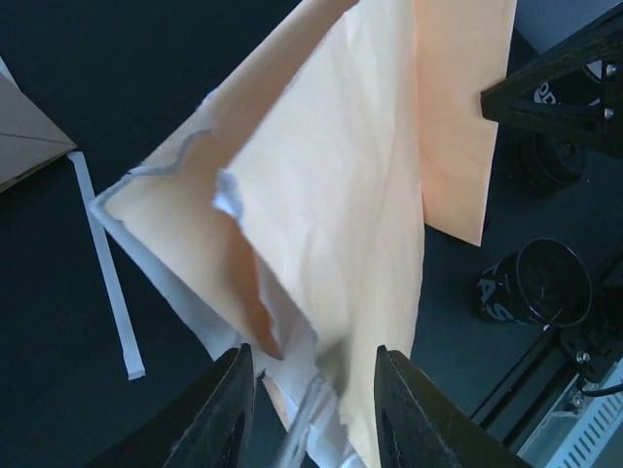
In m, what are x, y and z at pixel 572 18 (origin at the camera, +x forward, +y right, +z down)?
(0.594, 0.409, -0.344)

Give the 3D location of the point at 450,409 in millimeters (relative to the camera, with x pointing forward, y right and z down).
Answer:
(62, 22, 28)

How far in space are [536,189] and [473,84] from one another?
36.0 cm

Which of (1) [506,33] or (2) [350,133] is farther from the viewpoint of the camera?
(1) [506,33]

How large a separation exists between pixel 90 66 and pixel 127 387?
34.5 cm

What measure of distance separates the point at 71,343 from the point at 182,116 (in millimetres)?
258

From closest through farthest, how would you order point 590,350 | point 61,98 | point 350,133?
point 350,133 < point 61,98 < point 590,350

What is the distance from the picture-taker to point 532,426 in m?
0.413

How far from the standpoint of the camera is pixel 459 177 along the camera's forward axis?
10.50 inches

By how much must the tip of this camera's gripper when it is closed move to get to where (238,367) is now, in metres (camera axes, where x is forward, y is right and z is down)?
(-0.016, -0.016, -0.006)

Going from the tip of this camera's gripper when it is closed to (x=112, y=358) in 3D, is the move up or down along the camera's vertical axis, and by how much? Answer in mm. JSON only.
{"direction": "down", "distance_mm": 75}

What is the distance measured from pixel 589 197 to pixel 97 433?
2.175 ft

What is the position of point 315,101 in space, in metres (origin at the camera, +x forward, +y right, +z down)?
(0.096, 0.001, -0.034)

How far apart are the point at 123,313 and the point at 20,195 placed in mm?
152

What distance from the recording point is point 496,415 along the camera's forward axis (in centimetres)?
40.8

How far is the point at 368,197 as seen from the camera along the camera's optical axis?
0.131 m

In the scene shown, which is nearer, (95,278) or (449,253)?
(95,278)

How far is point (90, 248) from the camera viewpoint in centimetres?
36.2

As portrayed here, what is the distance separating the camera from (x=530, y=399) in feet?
1.390

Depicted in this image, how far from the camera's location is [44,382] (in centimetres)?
31.9

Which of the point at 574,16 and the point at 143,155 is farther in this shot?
the point at 574,16

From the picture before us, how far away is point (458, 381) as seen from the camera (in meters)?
0.410

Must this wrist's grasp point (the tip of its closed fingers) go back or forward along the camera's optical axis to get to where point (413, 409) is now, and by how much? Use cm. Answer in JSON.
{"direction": "back", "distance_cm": 3.3}

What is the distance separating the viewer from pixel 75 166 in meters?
0.381

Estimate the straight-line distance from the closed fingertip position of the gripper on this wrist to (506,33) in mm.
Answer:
199

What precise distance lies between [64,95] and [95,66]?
0.161ft

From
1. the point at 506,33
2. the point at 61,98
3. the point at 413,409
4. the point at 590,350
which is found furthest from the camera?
the point at 590,350
